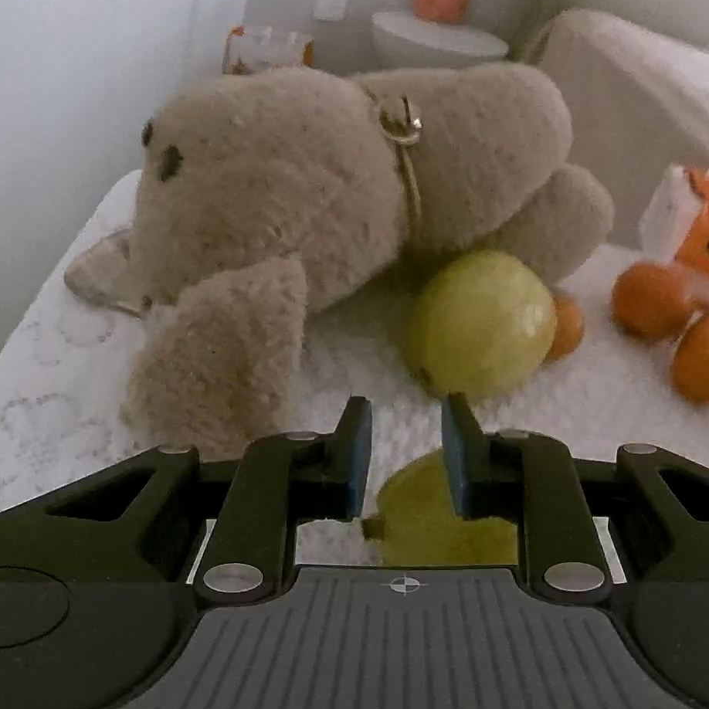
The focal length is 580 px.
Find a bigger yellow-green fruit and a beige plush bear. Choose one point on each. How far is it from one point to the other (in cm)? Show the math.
Bigger yellow-green fruit: pixel (484, 320), depth ≈ 21.5 cm
Beige plush bear: pixel (283, 187), depth ≈ 19.0 cm
Gap in the image plane ≈ 8.5 cm
Depth gap = 21.5 - 19.0 = 2.5 cm
Distance = √(gap in the image plane² + depth gap²) = √(8.5² + 2.5²) = 8.9 cm
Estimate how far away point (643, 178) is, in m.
0.801
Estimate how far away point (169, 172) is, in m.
0.196
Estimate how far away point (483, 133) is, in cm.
22.2
